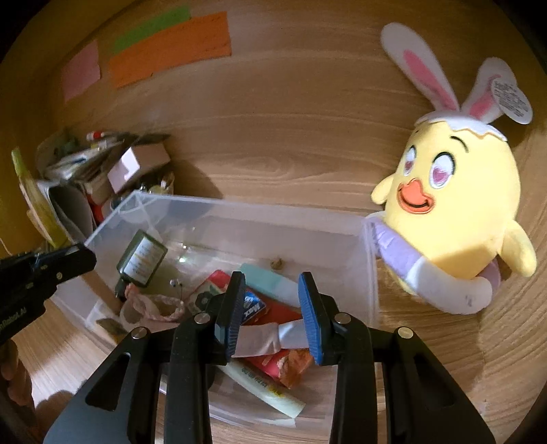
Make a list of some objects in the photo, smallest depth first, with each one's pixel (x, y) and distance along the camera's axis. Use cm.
- white tube: [278, 397], 11.3 cm
- red snack packet: [287, 367], 12.2 cm
- white tube: [269, 338], 12.4 cm
- dark green bottle: [143, 255], 18.1 cm
- red snack packet: [207, 286], 19.0 cm
- white cardboard box: [138, 161], 22.2 cm
- clear plastic bin: [202, 236], 23.2 cm

